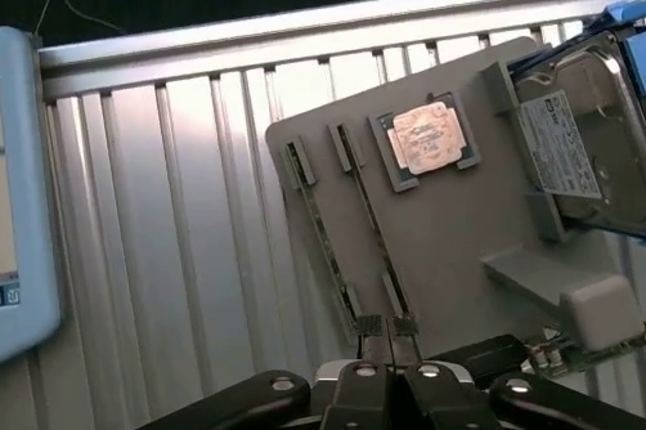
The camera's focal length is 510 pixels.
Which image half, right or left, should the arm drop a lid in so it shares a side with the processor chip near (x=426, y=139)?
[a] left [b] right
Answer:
[b] right
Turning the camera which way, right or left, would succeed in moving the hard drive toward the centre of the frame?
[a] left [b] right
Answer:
[b] right
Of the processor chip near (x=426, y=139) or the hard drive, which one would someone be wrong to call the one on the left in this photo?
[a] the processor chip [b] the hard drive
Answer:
[b] the hard drive
